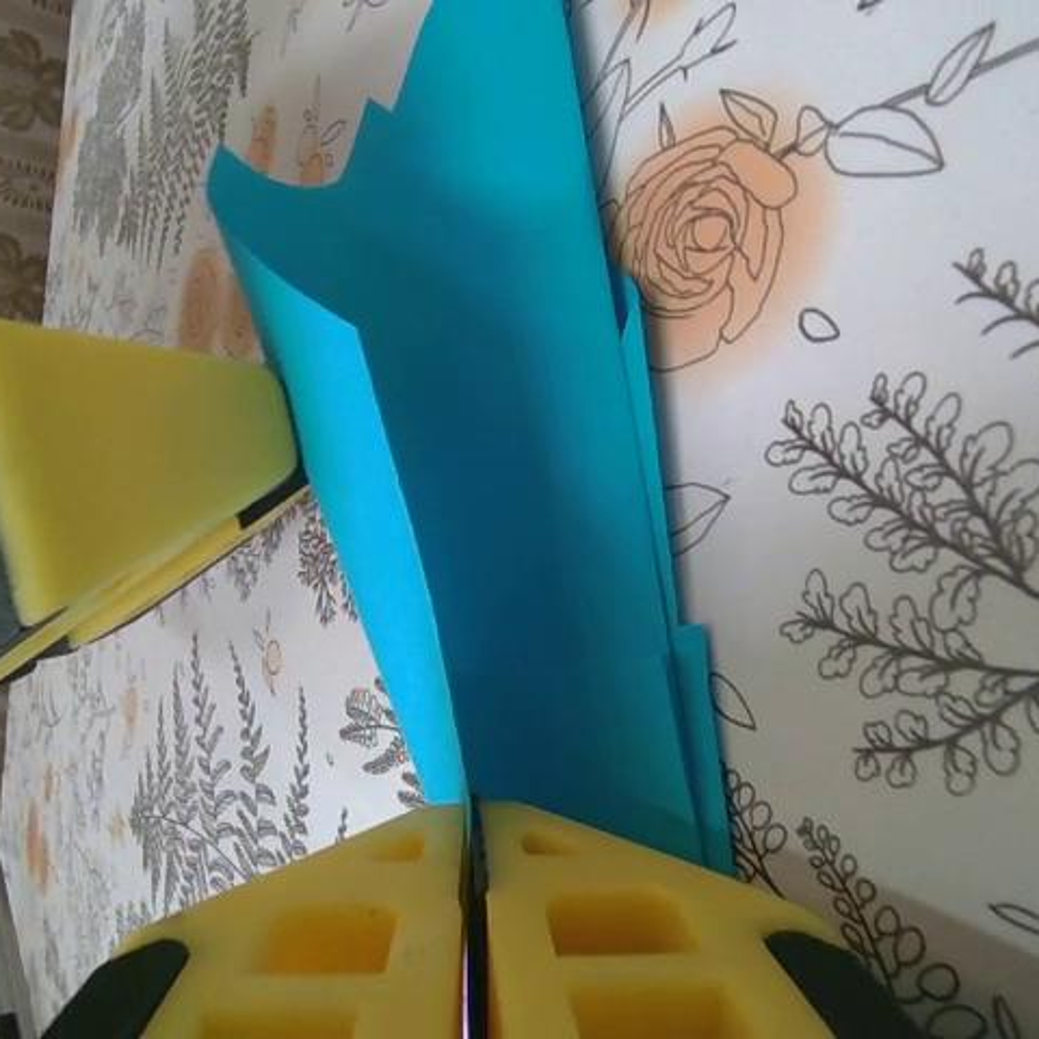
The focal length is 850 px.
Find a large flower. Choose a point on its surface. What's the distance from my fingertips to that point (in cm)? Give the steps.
Where the fingertips would meet: pixel (476, 840), depth: about 9.3 cm
Large flower: pixel (698, 228), depth: about 9.1 cm
Ahead = object depth - fingertip depth = 9.1 - 9.3 = -0.2 cm
Right of the fingertips: about 2.4 cm
Down from the fingertips: about -6.7 cm
Distance = sqrt(ahead^2 + right^2 + down^2) = sqrt((-0.2)^2 + 2.4^2 + (-6.7)^2) = 7.1 cm
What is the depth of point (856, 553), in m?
0.074
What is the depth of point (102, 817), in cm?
30.7
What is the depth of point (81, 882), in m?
0.332
